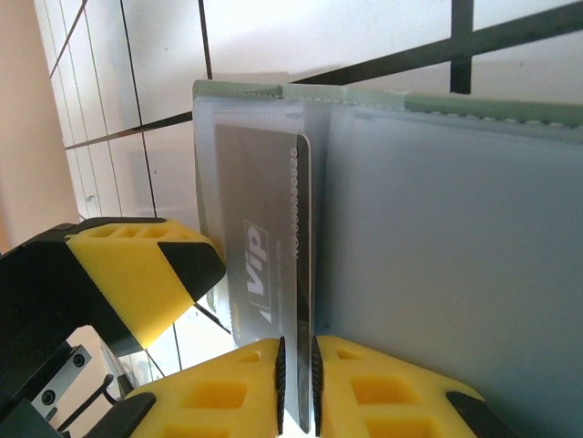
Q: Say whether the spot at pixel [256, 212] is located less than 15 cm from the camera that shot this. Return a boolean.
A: True
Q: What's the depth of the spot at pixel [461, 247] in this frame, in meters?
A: 0.063 m
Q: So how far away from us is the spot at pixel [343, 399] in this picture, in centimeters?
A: 6.2 cm
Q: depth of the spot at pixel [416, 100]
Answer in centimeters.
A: 6.9 cm
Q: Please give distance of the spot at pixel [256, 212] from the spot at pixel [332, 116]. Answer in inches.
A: 1.5 in
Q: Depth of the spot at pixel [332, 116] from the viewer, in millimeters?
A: 83 mm
